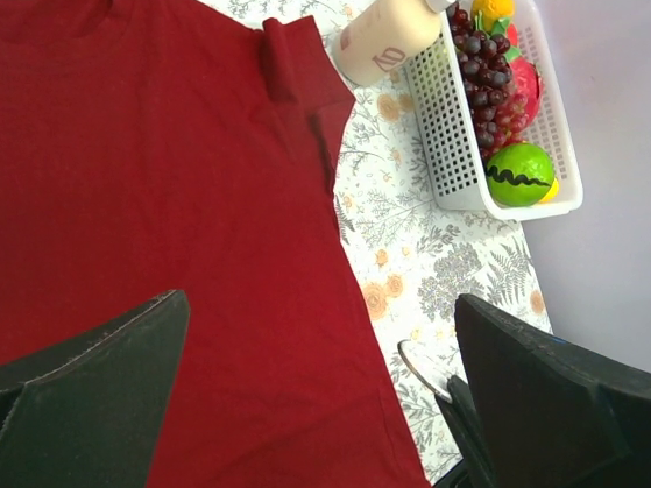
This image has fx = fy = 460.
- farther item, point (35, 30) vs point (639, 104): point (639, 104)
- farther item, point (547, 177) vs point (601, 2): point (601, 2)
- farther item, point (193, 240) vs point (295, 91): point (295, 91)
